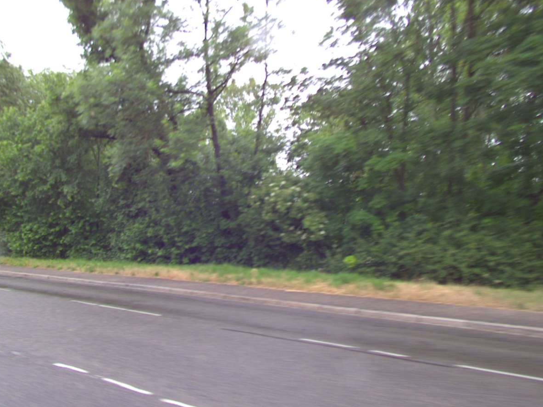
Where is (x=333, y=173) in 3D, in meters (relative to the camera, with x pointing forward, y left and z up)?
(15.03, -1.91, 0.93)

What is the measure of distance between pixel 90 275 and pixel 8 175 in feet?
31.9

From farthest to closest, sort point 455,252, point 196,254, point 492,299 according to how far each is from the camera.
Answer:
point 196,254 → point 455,252 → point 492,299

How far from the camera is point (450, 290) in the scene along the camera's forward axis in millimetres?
11847

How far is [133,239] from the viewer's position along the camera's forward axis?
19714 mm

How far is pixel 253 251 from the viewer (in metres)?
17.1

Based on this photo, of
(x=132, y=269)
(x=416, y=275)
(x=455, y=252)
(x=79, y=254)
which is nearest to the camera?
(x=455, y=252)

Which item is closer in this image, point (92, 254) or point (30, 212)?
point (92, 254)

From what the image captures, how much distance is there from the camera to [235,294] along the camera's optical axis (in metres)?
12.2

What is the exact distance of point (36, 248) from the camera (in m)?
23.2

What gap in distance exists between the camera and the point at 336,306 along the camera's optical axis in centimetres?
1059

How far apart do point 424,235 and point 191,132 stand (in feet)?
24.7

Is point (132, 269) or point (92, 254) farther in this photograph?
point (92, 254)

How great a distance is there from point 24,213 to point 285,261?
15.3m

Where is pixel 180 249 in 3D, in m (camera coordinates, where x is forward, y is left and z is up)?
(18.45, 3.76, -1.83)

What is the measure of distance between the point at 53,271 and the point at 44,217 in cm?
461

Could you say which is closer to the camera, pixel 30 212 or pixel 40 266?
pixel 40 266

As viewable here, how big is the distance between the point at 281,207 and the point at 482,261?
5.82m

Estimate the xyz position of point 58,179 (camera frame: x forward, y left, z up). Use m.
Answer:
(21.24, 10.45, 1.19)

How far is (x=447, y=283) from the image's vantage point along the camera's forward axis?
44.3ft

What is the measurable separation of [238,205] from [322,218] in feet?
10.3

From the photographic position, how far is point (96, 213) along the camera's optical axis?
2064 centimetres

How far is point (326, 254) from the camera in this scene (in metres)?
15.3
